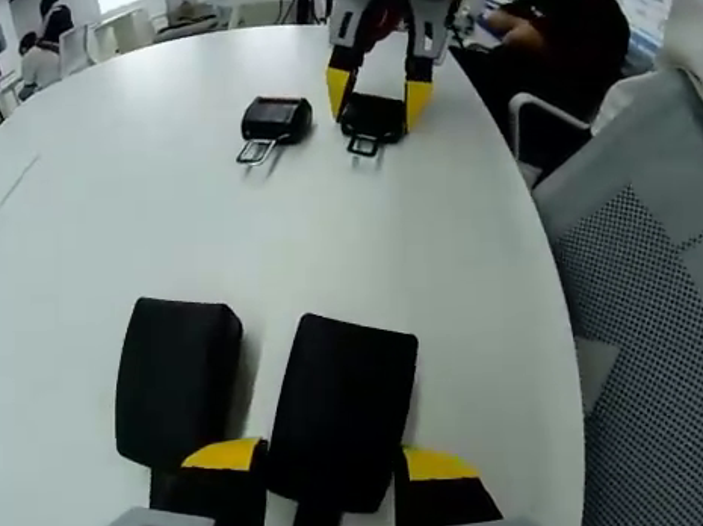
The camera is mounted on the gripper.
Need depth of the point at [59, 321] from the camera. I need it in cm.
~14.2cm
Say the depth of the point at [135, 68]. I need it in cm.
~39.7cm
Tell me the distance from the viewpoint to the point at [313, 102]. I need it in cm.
~29.6cm
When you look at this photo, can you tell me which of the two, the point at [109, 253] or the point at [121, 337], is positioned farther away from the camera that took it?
The point at [109, 253]
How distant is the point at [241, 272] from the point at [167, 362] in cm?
~7.3cm
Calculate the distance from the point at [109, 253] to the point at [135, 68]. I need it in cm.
~46.3cm
